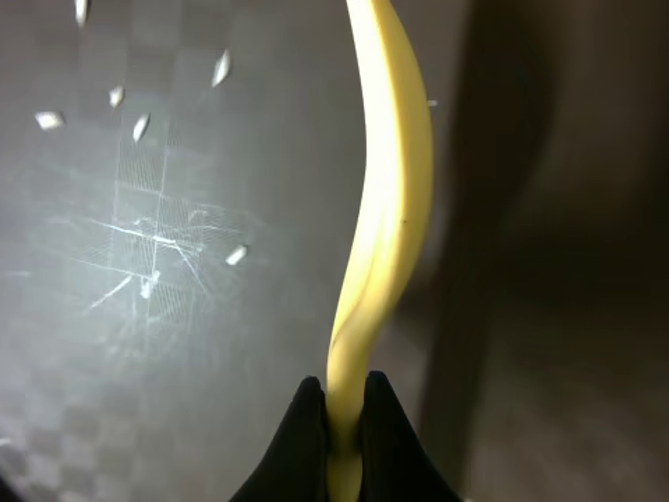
Input: Measured from the camera, is the point at (213,285) farther than the point at (365,101)?
Output: yep
Input: For this image, determine the depth of the point at (77,392). Report lengths in centimeters.
Output: 14.7
Input: Estimate depth: the point at (170,359). Report lengths in centimeters.
Output: 14.0
Input: Distance of the point at (56,459) from the lens (centimeters)?
Output: 15.6
